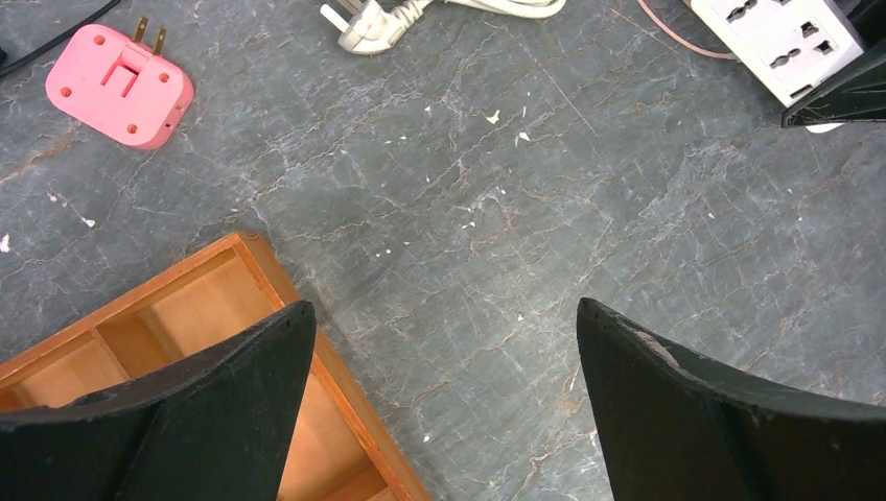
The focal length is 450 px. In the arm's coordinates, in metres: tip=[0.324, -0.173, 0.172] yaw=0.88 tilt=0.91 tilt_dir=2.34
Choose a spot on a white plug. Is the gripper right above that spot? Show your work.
White plug: pixel (360, 26)
Spot straight below the gripper: (413, 283)
Error right in the picture ~ -0.033 m
Error up in the picture ~ 0.158 m
Picture right, in the arm's axes = (cos(yaw), sin(yaw)) = (cos(0.88), sin(0.88)) = (0.637, 0.771)
Picture up, in the arm's axes = (-sin(yaw), cos(yaw)) = (-0.771, 0.637)
Move = error right * picture right + error up * picture up = -0.033 * (0.637, 0.771) + 0.158 * (-0.771, 0.637) = (-0.143, 0.075) m
Target = tip + move = (0.324, -0.173) + (-0.143, 0.075) = (0.181, -0.098) m
Length of the move = sqrt((-0.143)**2 + 0.075**2) = 0.161 m
Lined up (within 0.02 m)? 0.161 >= 0.02, so no
